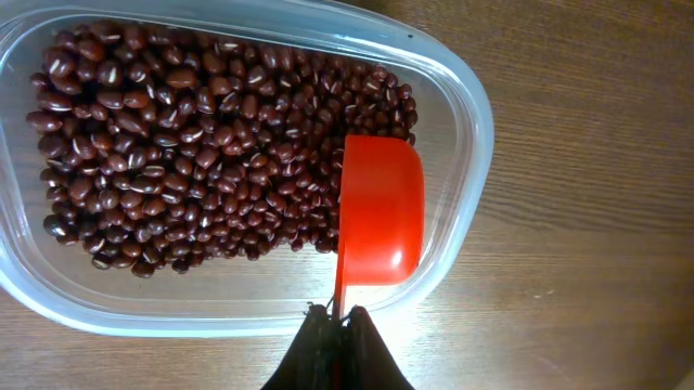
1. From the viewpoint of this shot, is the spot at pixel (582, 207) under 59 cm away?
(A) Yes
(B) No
A
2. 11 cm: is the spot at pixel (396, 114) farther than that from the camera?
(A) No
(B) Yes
B
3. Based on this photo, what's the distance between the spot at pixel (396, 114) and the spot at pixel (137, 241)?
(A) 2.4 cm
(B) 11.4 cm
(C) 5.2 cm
B
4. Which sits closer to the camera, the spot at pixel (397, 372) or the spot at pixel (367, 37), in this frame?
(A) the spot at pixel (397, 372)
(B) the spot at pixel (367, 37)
A
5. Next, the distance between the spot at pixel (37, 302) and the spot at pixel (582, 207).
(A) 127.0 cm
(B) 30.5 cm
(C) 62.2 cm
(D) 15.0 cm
B
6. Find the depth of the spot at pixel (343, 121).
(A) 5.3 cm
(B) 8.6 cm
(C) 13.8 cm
C
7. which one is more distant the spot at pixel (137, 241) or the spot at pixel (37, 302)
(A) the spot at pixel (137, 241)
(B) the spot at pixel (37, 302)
A
